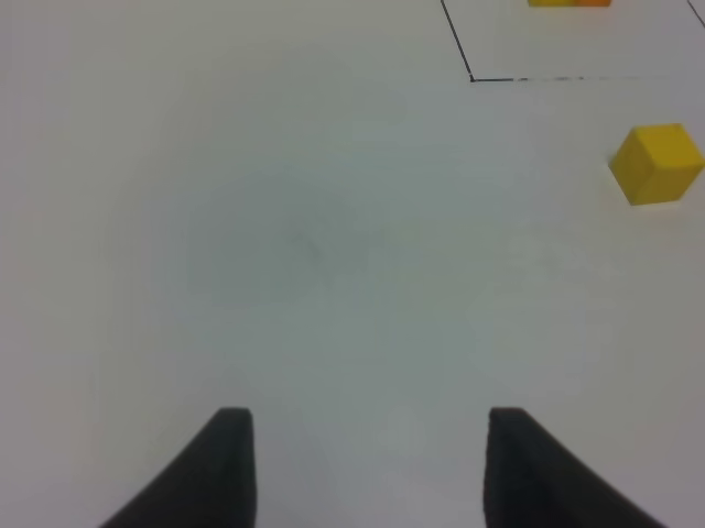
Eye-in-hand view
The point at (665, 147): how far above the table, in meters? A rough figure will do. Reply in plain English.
It's 0.04 m up.

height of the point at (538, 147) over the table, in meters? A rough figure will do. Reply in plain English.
Its height is 0.00 m.

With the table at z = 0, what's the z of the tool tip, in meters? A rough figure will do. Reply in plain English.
I'd estimate 0.22 m.

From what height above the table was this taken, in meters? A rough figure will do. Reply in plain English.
The camera is at 0.34 m.

